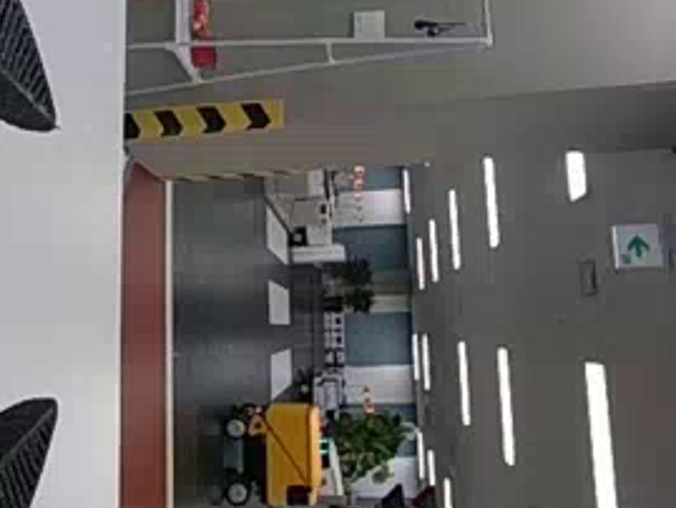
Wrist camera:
Pixel (177,142) appears at a camera distance of 243 cm.
Comparing pixel (569,340) with pixel (179,6), the nearer to the camera is pixel (179,6).
Looking through the camera, pixel (179,292) is about 337 cm away.
The image puts pixel (270,1) at a depth of 231 cm.
